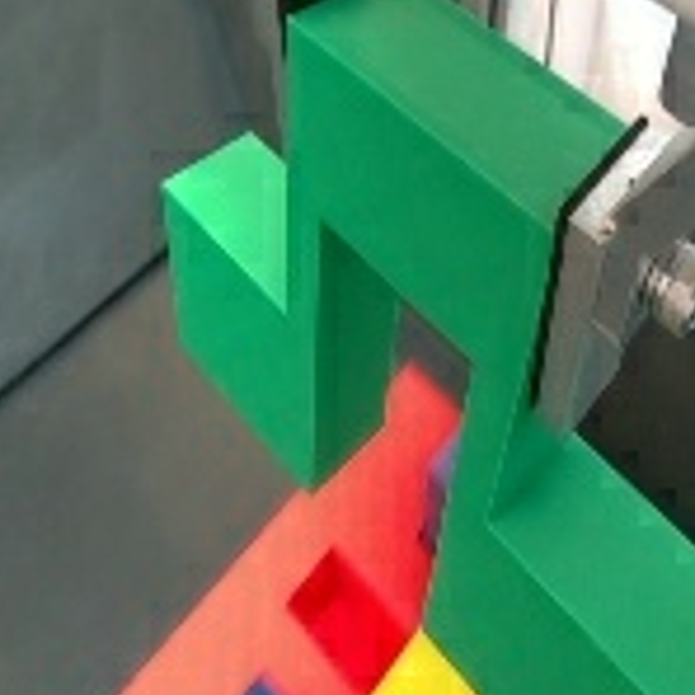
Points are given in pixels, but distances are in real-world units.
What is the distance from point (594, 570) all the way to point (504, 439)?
3.3 centimetres

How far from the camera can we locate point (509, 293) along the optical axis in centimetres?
12.5

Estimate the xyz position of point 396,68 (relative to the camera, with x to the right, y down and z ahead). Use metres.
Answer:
(0.009, -0.039, 0.138)

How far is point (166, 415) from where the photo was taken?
50.5 centimetres

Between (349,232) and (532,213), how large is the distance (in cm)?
4.7

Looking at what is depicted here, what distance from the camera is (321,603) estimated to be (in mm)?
414

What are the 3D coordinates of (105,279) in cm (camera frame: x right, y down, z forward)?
(-17.5, -3.6, 55.0)

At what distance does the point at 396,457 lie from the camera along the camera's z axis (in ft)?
1.37

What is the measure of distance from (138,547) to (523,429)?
366mm

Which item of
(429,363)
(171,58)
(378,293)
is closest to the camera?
(378,293)

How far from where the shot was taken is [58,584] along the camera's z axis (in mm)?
450

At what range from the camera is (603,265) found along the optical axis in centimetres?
11.0

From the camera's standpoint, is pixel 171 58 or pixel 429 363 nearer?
pixel 429 363

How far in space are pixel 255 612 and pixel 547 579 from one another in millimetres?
255

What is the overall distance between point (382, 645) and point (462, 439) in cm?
27.6

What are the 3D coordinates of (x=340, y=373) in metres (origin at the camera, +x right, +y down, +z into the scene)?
(-0.002, 0.005, 0.193)

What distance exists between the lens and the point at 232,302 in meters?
0.20

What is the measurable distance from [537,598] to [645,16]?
389 millimetres

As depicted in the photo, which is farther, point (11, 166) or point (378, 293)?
point (11, 166)

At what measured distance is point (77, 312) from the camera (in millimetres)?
540

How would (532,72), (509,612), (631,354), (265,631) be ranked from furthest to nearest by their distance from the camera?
(631,354)
(265,631)
(509,612)
(532,72)

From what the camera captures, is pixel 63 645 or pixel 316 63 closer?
pixel 316 63

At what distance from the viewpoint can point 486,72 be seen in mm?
139
